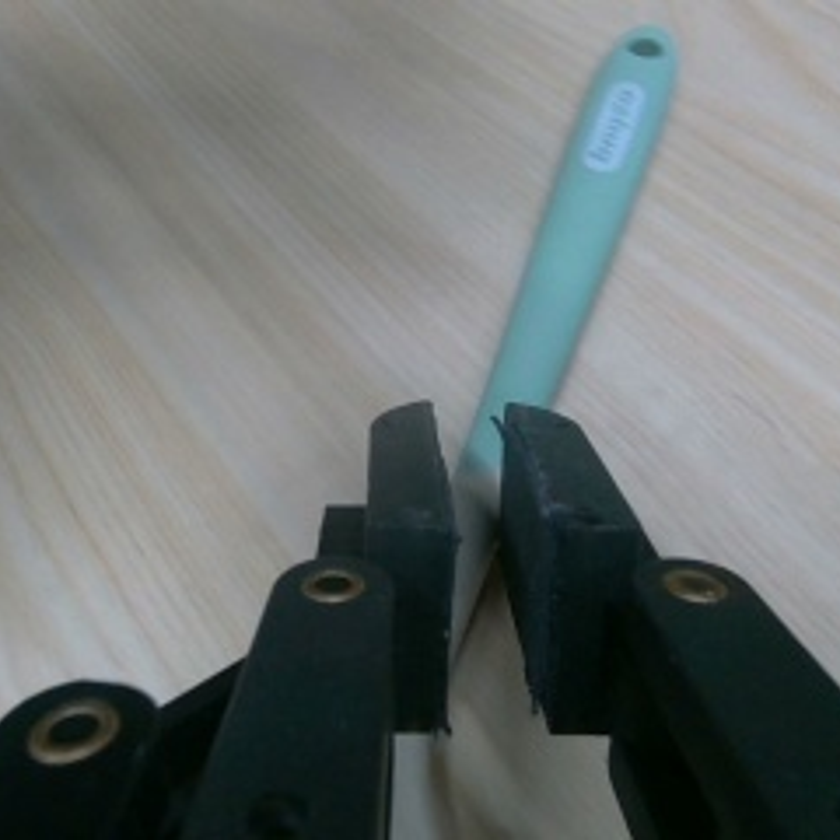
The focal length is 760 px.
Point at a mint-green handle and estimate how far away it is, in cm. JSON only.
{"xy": [621, 117], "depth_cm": 14.3}
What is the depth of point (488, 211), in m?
0.143
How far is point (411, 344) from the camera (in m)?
0.131
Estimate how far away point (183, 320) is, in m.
0.136
